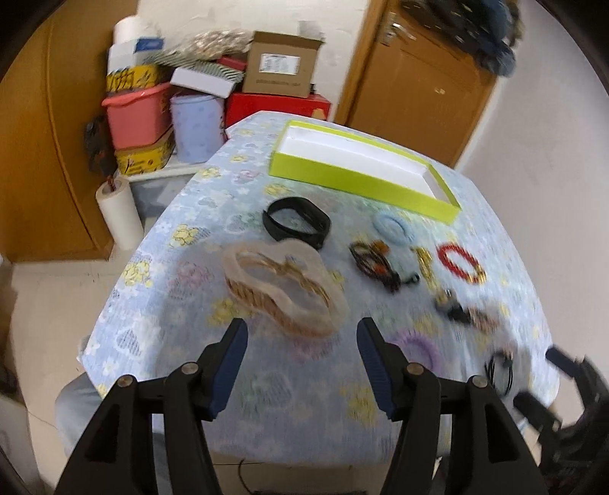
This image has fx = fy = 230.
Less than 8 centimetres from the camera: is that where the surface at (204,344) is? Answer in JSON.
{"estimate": false}
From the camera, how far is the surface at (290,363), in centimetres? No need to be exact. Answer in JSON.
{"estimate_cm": 14}
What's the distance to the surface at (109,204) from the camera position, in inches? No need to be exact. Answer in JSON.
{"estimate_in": 22}
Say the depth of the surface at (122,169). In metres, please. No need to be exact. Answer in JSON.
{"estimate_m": 0.60}
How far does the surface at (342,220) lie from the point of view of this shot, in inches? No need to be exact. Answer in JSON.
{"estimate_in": 10}
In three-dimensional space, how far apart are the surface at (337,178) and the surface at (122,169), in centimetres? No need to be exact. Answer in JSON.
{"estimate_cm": 78}
